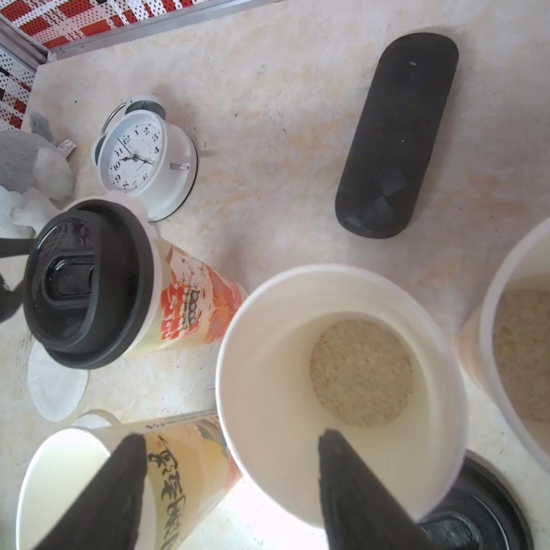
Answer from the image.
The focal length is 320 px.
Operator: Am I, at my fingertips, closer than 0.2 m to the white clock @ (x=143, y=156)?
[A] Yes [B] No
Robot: [B]
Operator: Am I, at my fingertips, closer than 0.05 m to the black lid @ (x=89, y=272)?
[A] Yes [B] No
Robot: [B]
